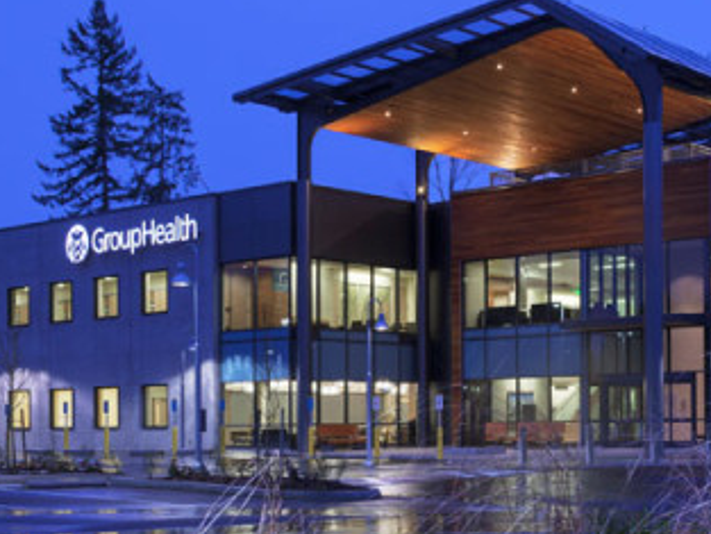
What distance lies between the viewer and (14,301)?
57503mm

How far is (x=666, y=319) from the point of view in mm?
42540

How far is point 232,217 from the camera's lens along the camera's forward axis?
4937cm

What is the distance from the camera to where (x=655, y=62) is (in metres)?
38.0

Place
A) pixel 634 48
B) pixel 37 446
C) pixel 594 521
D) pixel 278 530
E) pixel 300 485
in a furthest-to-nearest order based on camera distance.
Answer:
pixel 37 446 > pixel 634 48 > pixel 300 485 > pixel 594 521 > pixel 278 530

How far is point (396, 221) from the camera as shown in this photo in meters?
51.0

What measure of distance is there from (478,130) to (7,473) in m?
23.5

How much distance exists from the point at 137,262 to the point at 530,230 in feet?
49.8

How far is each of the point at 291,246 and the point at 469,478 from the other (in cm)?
3922

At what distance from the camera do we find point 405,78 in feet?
142

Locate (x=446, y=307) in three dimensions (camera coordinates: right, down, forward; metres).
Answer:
(3.43, 1.54, 51.02)

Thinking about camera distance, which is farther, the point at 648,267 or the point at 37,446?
the point at 37,446

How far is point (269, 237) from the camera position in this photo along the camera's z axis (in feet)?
157

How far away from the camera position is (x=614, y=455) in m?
37.1

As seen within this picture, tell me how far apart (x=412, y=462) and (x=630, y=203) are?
12.6 m

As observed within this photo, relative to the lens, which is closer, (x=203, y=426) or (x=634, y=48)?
(x=634, y=48)

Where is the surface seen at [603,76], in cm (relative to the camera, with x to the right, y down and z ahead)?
(788, -608, 4276)

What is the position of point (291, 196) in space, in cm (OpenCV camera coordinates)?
(-219, -245, 4736)

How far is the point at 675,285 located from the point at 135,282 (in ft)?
67.8

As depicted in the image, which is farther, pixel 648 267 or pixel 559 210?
pixel 559 210

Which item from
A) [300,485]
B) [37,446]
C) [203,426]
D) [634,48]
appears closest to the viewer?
[300,485]

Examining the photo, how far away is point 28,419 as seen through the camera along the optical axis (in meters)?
56.8

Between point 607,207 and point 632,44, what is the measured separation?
9209mm
